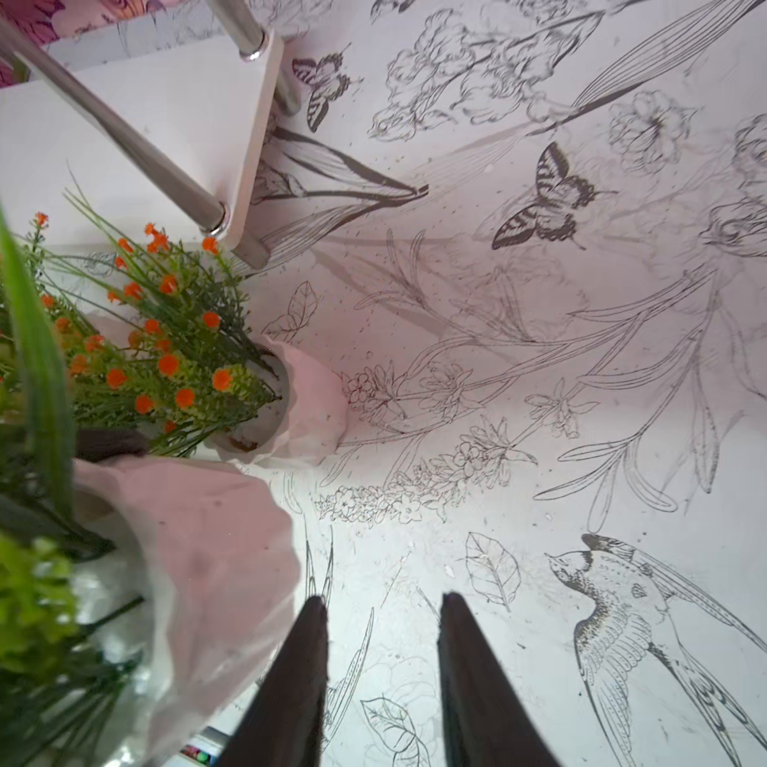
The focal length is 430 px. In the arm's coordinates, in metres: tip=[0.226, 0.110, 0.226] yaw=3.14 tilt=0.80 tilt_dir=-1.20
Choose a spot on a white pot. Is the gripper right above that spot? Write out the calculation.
White pot: at (296, 433)
Where the gripper would land: (498, 542)
Error right in the image ~ -0.120 m
Error up in the image ~ 0.067 m
Image right, in the arm's axes = (cos(yaw), sin(yaw)) = (cos(3.14), sin(3.14)) = (-1.000, 0.002)
Image up, in the arm's axes = (-sin(yaw), cos(yaw)) = (-0.002, -1.000)
Move = error right * image right + error up * image up = -0.120 * (-1.000, 0.002) + 0.067 * (-0.002, -1.000) = (0.120, -0.067) m
Goal = tip + move = (0.226, 0.110) + (0.120, -0.067) = (0.346, 0.043) m
Length of the move = sqrt(0.120**2 + (-0.067)**2) = 0.137 m
Lined up (within 0.02 m)? 0.137 >= 0.02, so no
